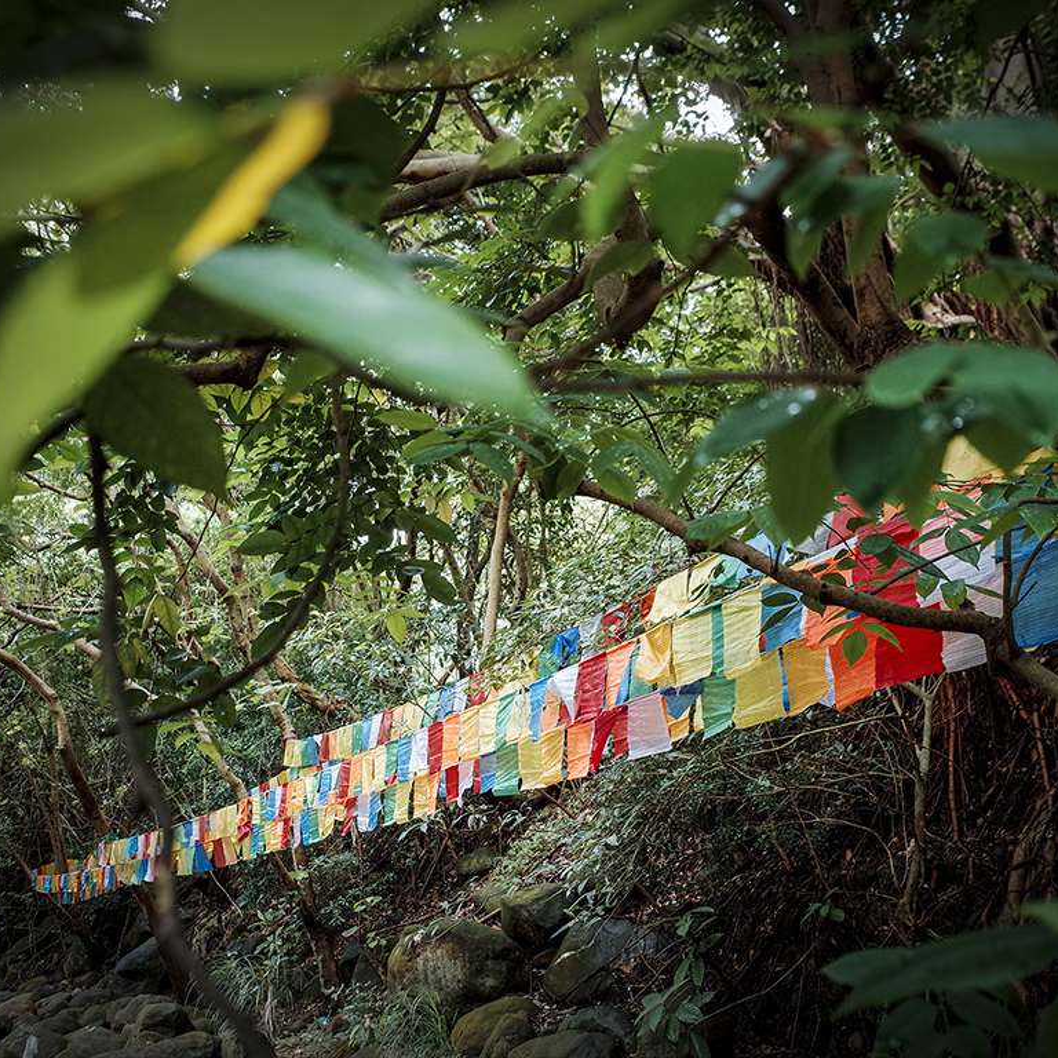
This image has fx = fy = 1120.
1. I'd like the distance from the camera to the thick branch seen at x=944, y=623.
around 3.12 m
